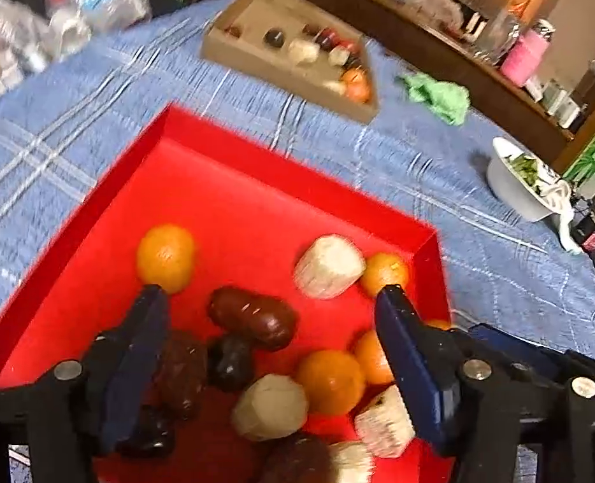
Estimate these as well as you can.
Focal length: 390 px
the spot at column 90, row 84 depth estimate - 27.1 cm
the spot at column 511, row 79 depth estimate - 81.8 cm
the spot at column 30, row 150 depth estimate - 20.3 cm
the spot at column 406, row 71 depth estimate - 67.6 cm
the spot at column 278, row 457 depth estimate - 15.4 cm
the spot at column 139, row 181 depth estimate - 24.2 cm
